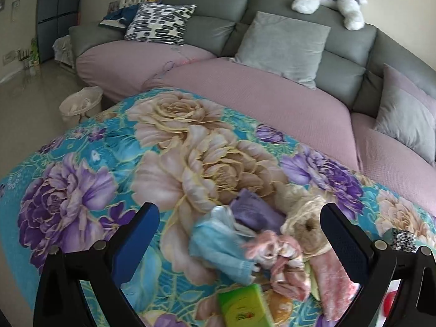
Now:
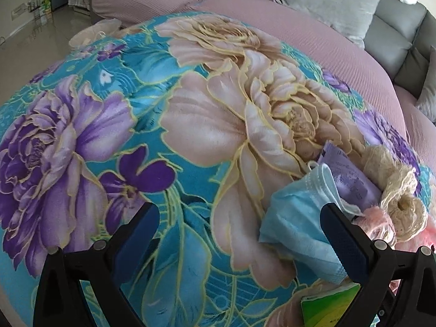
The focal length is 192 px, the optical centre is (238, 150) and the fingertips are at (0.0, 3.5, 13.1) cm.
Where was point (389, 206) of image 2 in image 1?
[295, 230]
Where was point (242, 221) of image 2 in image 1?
[179, 243]
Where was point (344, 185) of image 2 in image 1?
[250, 218]
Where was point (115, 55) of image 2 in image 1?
[100, 138]
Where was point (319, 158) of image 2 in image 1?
[232, 202]
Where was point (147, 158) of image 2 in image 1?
[124, 208]
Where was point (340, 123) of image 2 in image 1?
[264, 171]
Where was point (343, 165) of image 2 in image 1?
[248, 204]
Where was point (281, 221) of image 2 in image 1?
[196, 241]
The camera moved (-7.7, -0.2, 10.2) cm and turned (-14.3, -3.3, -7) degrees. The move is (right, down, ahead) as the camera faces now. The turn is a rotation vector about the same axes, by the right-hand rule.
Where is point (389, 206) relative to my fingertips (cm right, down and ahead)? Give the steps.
In image 1: (295, 230)
Lens distortion: too large to triangulate
Depth ≈ 14.7 cm
Right of the camera ≈ 15.7 cm
Down from the camera ≈ 5.9 cm
Offset = (right, down, depth) − fingertips = (15.7, 5.9, 14.7) − (0.0, 3.5, 13.1) = (15.7, 2.4, 1.6) cm
Between the fingers? no
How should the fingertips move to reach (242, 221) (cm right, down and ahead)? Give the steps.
In image 1: (179, 243)
Lens distortion: too large to triangulate
Depth ≈ 14.4 cm
Right of the camera ≈ 0.3 cm
Down from the camera ≈ 5.6 cm
Offset = (right, down, depth) − fingertips = (0.3, 5.6, 14.4) − (0.0, 3.5, 13.1) = (0.3, 2.1, 1.3) cm
Between the fingers? no
